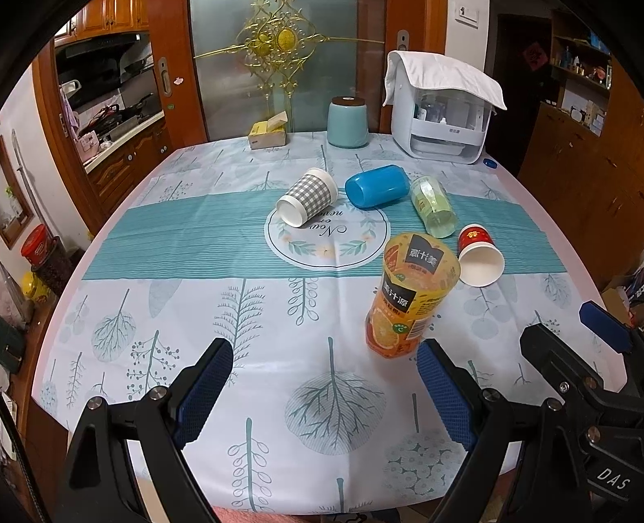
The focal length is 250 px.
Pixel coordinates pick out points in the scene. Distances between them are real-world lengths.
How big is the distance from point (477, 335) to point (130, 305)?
0.494 metres

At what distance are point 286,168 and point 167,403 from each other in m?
0.555

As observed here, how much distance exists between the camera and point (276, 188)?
0.492 metres

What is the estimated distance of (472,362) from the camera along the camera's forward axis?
0.796ft

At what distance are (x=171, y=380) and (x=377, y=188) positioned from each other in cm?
41.3

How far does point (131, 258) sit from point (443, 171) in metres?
0.726

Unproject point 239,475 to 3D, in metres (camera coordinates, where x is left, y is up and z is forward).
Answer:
(0.079, -0.204, 0.166)

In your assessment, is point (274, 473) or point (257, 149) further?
point (257, 149)

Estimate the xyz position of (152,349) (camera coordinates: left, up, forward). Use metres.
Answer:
(0.217, -0.109, 0.254)

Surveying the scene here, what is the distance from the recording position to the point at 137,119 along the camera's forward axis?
4.096ft

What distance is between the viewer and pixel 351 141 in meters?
0.622

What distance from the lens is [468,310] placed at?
293 mm

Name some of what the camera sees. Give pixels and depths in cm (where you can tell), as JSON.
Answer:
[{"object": "leaf-print tablecloth", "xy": [160, 307], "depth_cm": 29.8}, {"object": "red paper cup", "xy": [479, 255], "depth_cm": 30.0}, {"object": "grey checked paper cup", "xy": [307, 197], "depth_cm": 37.2}, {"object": "pale green clear cup", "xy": [433, 206]}, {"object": "blue plastic cup", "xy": [377, 186], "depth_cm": 40.7}, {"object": "orange juice-label cup", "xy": [409, 299], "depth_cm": 17.6}]

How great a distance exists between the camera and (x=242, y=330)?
0.917 feet

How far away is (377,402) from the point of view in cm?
22.1

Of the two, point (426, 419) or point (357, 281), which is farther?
point (357, 281)

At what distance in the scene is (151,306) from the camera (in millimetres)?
299

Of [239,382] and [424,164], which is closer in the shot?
[239,382]
